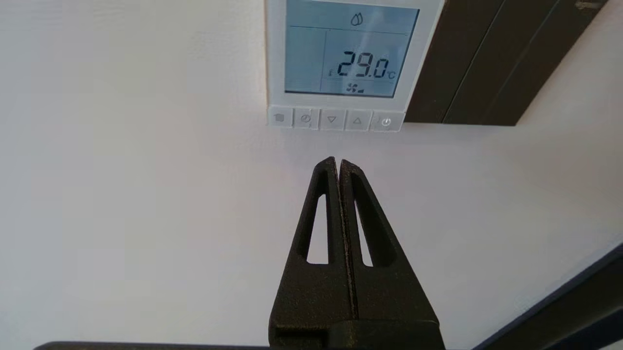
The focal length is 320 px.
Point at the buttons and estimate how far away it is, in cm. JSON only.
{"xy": [332, 118], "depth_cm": 19.3}
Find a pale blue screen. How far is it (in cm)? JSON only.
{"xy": [348, 54], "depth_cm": 16.4}
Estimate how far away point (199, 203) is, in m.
0.255
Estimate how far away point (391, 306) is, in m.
0.075
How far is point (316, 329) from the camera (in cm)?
7.0
